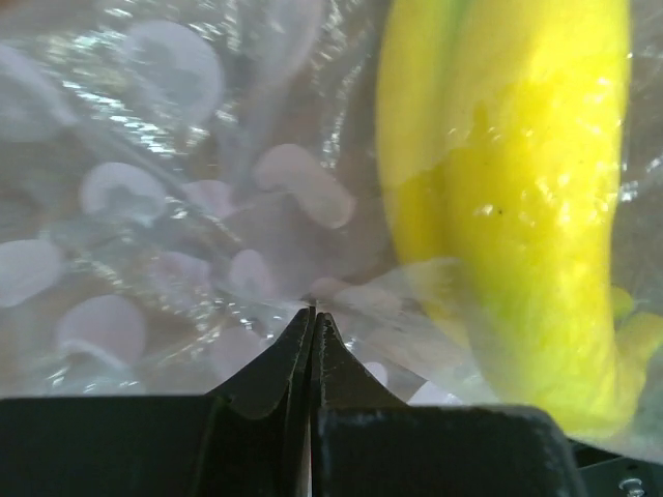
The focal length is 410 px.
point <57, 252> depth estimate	135 millimeters
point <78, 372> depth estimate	147 millimeters
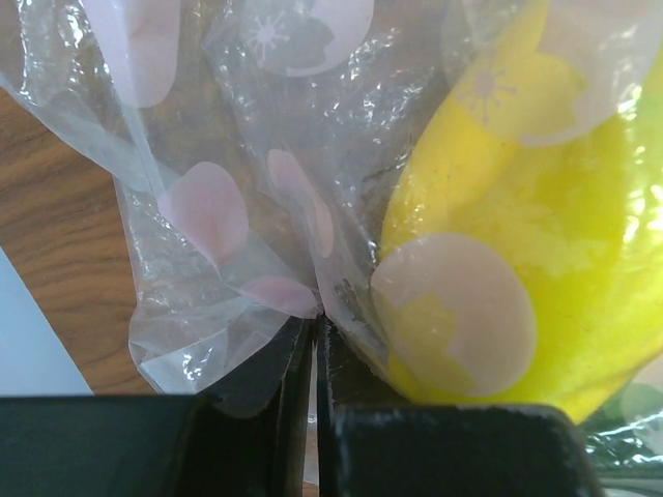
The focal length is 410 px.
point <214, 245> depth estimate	139 millimeters
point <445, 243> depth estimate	80 millimeters
